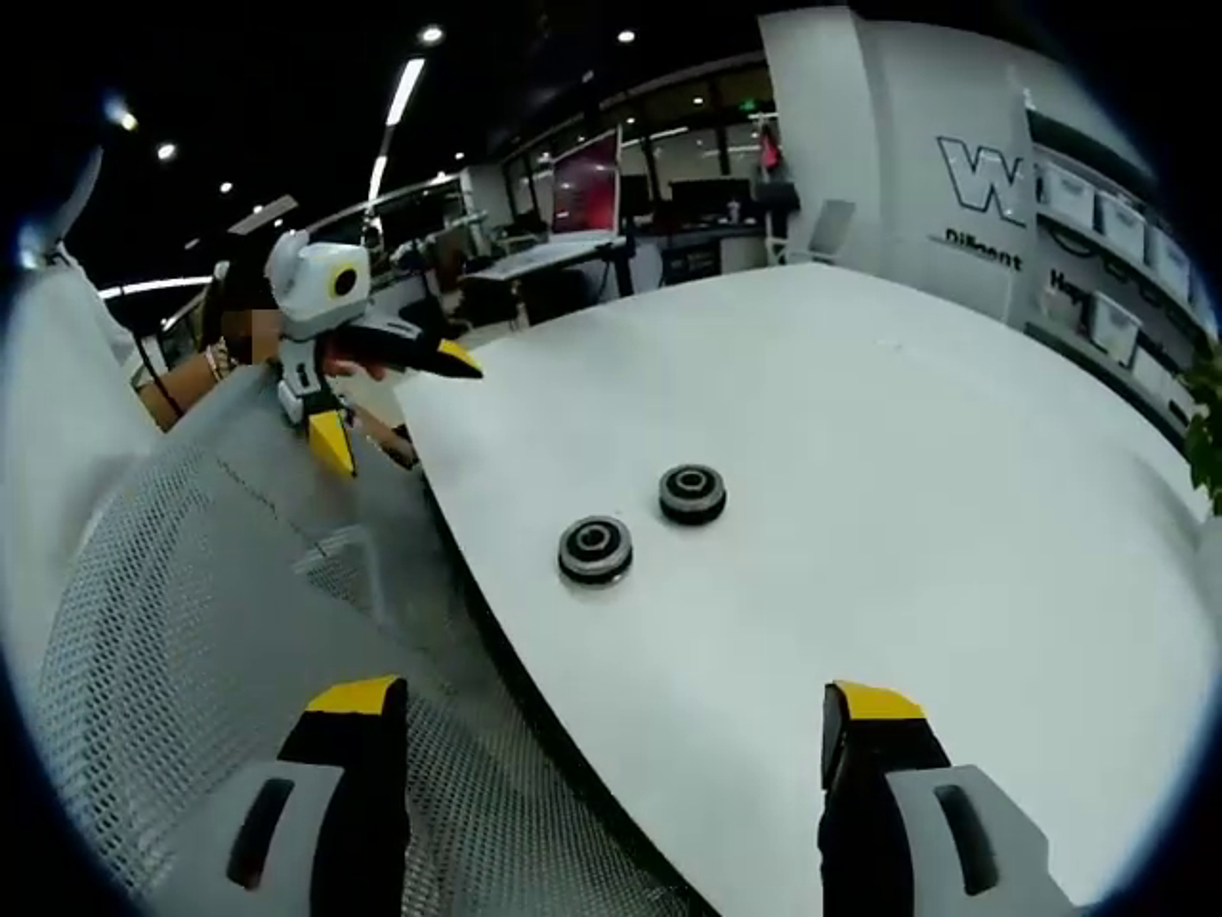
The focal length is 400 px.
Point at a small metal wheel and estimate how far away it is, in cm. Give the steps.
Location: (596, 545)
Endpoints: (560, 550), (631, 550)
Size in pixels = 631 − 560 = 71 px
Real size ≈ 4.0 cm
Depth = focal length × real size / size in pixels = 400 × 4.0 / 71 = 22.5 cm
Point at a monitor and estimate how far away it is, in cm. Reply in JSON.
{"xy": [583, 172], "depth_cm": 64.9}
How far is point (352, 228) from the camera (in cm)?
345.5
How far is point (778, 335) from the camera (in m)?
0.451
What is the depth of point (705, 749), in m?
0.145
